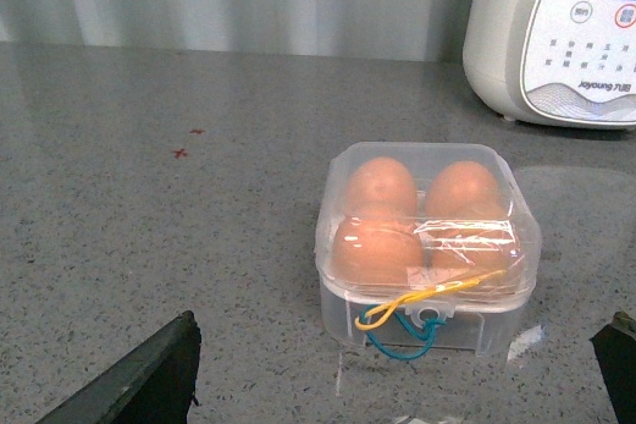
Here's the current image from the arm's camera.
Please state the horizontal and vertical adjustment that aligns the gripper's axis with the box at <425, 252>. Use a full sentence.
The alignment correction needed for the box at <425, 252> in the tool frame is 2.2 cm to the right and 4.7 cm down.
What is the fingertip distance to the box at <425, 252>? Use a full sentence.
Measured from the fingertips, the box at <425, 252> is 11.5 cm away.
